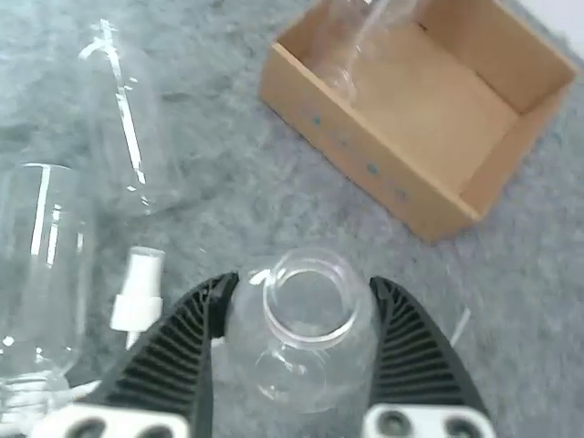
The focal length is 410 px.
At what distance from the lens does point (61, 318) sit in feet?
0.729

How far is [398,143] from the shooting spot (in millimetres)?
311

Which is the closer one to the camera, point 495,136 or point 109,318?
point 109,318

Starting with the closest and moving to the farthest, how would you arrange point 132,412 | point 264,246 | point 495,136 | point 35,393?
point 132,412 → point 35,393 → point 264,246 → point 495,136

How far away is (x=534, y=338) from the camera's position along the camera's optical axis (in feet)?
0.946

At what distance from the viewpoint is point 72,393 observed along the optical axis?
8.17 inches

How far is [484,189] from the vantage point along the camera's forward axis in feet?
0.909

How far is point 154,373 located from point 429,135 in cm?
28.5

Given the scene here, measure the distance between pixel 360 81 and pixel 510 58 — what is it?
115mm

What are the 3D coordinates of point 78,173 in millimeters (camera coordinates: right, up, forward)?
(-132, 27, 245)

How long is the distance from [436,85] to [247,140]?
0.167 m

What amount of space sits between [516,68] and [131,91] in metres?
0.283

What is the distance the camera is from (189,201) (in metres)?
0.260

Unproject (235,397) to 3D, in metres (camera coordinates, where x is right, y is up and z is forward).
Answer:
(-0.036, -0.099, 0.229)

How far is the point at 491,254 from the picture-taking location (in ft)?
0.991

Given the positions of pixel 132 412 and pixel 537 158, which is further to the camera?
pixel 537 158

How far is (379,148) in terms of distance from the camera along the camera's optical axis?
244 millimetres

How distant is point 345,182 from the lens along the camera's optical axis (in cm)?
29.1

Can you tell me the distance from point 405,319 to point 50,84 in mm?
264

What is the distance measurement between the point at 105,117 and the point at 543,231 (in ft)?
1.068

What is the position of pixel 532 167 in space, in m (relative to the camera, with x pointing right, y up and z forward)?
(0.190, 0.043, 0.339)

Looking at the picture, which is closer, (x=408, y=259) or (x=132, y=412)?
(x=132, y=412)

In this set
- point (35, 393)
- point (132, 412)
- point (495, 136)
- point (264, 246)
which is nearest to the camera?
point (132, 412)
